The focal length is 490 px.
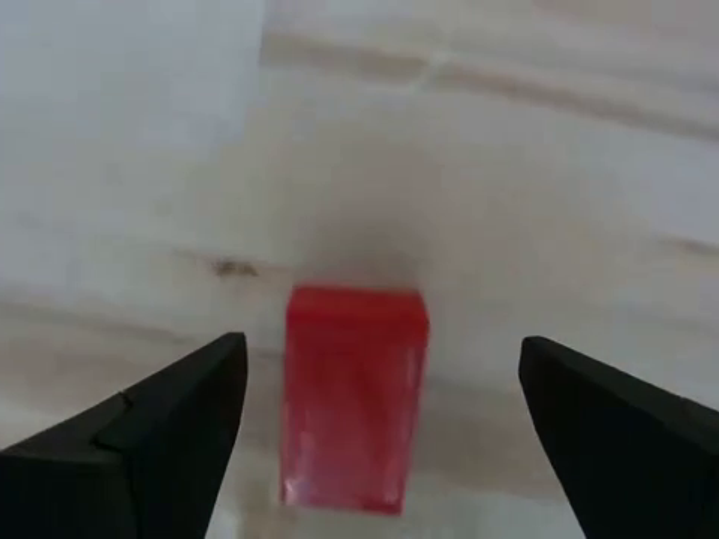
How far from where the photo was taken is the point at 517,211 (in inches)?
4.88

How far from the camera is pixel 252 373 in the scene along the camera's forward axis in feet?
0.460

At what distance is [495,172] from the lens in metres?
0.121

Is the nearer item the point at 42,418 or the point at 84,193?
the point at 84,193

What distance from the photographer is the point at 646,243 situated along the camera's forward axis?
0.126 metres

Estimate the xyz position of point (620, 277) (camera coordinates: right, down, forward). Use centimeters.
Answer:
(6.8, 0.2, 13.0)

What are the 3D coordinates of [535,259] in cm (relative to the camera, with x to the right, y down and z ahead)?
(4.6, -0.3, 12.8)

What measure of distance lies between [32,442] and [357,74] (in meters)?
0.096

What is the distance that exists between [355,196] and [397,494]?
78 mm

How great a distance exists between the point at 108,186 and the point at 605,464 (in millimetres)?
125

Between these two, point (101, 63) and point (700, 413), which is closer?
point (700, 413)

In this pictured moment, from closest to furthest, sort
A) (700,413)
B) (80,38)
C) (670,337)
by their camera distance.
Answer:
(700,413)
(80,38)
(670,337)

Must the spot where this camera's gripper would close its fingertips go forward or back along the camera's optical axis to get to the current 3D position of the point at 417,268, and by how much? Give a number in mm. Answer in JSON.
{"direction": "forward", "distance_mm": 20}

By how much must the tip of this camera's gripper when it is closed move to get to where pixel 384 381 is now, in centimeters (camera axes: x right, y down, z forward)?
(0.0, 0.8, 0.7)

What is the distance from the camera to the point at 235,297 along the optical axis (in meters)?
0.132

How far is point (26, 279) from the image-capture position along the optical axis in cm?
13.1

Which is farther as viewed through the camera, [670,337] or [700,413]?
[670,337]

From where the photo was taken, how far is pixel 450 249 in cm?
12.7

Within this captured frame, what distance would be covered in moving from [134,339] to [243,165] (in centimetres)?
6.1

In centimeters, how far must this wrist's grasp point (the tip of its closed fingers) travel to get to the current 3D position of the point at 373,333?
0.6

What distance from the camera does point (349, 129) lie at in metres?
0.117

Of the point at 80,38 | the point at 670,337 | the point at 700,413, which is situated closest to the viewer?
the point at 700,413

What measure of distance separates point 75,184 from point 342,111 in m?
0.071

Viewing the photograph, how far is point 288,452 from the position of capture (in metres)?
0.124

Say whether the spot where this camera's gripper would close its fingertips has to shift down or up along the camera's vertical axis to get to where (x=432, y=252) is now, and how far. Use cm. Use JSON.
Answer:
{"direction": "up", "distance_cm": 2.3}

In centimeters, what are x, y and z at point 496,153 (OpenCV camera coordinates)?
(3.3, -2.8, 11.9)

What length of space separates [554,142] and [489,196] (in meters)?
0.020
